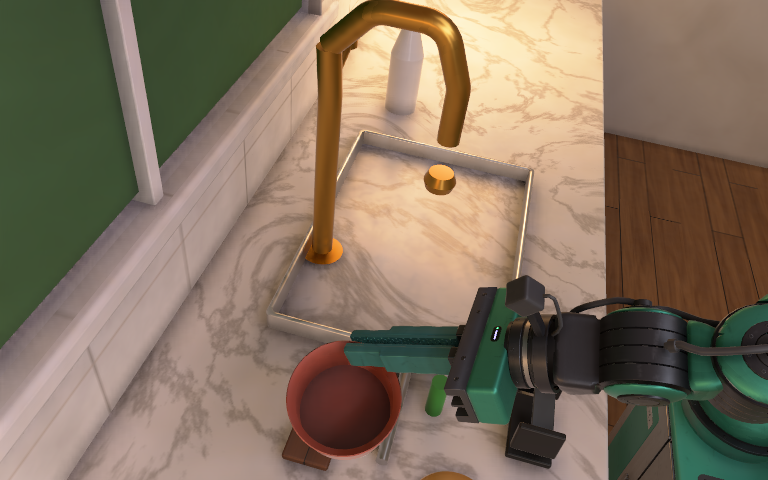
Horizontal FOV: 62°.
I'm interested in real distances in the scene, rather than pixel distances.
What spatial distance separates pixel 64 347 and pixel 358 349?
0.308m

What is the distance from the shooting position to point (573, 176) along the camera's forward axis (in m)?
1.306

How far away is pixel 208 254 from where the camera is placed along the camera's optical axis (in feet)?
3.314

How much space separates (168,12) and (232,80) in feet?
0.797

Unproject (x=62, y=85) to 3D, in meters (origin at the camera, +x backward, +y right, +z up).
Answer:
(-0.623, -0.315, 0.151)

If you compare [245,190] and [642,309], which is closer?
[642,309]

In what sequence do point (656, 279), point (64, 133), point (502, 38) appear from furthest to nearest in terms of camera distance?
point (656, 279) > point (502, 38) > point (64, 133)

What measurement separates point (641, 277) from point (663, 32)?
3.755 ft

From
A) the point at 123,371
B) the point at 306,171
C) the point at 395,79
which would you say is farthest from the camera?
the point at 395,79

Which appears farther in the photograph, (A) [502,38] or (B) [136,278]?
(A) [502,38]

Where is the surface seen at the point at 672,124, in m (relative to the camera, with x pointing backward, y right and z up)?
(-3.069, 1.391, 0.557)

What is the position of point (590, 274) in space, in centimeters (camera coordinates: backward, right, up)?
(-110.0, 35.7, -6.0)

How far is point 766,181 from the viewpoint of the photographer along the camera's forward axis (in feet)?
9.882

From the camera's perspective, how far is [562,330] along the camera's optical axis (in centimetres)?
54.5

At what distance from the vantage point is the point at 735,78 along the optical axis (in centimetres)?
285.7

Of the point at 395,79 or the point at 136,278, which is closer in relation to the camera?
the point at 136,278

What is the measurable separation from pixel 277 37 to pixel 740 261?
7.168 feet

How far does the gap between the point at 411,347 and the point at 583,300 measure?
1.739 feet

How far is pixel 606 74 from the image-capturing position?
2.989m

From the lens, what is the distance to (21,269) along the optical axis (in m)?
0.631

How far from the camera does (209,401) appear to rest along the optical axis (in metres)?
0.845

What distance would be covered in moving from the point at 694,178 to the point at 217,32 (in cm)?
264.8

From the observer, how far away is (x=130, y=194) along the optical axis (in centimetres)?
80.0
